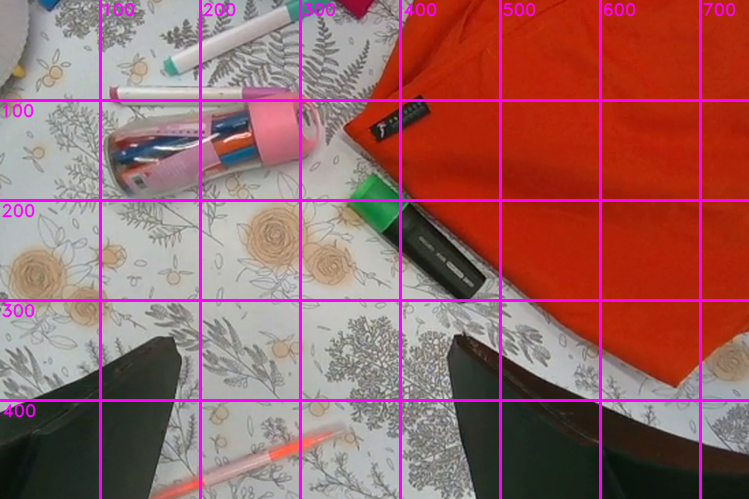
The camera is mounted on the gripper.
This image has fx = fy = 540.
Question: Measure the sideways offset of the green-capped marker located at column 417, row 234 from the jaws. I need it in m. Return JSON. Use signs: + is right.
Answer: {"right_m": 0.066}

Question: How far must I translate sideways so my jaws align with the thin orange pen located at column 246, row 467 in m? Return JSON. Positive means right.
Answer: {"right_m": -0.046}

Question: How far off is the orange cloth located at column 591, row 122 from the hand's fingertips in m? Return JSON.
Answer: {"value_m": 0.273}

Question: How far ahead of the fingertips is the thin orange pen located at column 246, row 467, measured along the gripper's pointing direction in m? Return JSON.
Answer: {"value_m": 0.053}

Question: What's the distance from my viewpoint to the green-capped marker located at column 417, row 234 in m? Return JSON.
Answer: {"value_m": 0.353}

